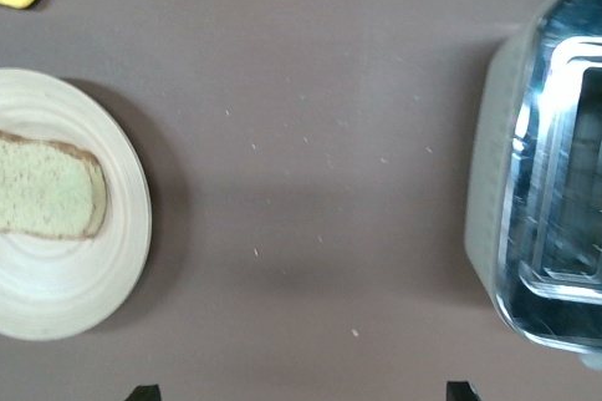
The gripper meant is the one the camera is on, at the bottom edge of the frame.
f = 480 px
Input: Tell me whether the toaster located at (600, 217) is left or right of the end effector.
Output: right
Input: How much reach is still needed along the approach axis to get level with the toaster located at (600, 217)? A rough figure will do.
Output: 7 in
